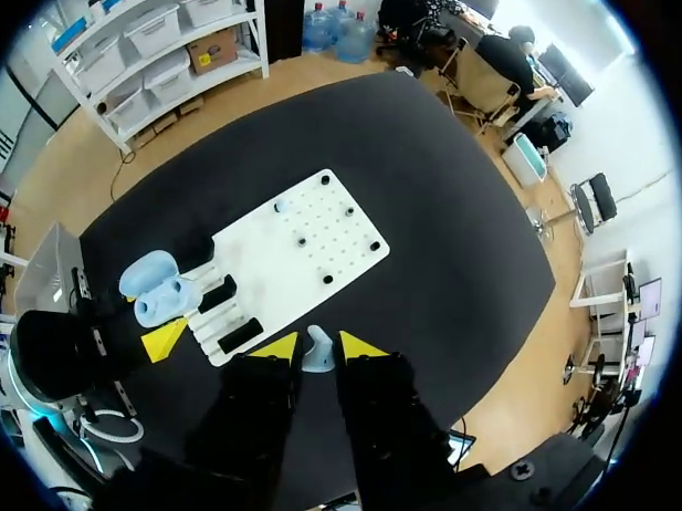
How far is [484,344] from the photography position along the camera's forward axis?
337mm

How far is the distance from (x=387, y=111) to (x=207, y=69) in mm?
1499

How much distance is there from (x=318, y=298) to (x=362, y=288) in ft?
0.202

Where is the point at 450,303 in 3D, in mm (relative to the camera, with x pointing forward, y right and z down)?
(339, 175, 77)

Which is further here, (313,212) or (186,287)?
(313,212)

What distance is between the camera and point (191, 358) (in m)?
0.256

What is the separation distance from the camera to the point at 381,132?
0.386m

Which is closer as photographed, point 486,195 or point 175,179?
point 175,179

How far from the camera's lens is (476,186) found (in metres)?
0.400

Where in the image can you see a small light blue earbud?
(318, 351)

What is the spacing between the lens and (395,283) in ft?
1.084

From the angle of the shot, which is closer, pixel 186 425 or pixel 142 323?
pixel 142 323

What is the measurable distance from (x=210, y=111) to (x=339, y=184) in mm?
1451

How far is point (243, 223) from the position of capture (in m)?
0.304

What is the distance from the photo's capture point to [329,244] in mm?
318

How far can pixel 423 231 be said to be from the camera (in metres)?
0.355

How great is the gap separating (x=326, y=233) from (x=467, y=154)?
36.0cm

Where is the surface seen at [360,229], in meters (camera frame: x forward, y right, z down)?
(0.331, 0.028, -0.037)
